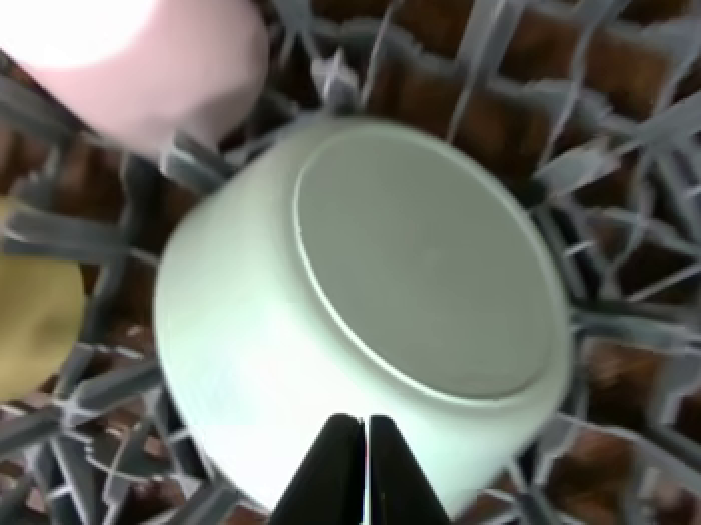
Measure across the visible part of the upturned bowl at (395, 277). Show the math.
True span ~ 11.2 cm
Edges: (220, 468), (502, 186)
Apparent span = sqrt((502 - 220)**2 + (468 - 186)**2) = 399 px
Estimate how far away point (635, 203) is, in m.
0.25
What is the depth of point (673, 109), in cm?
22.9
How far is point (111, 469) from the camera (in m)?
0.25
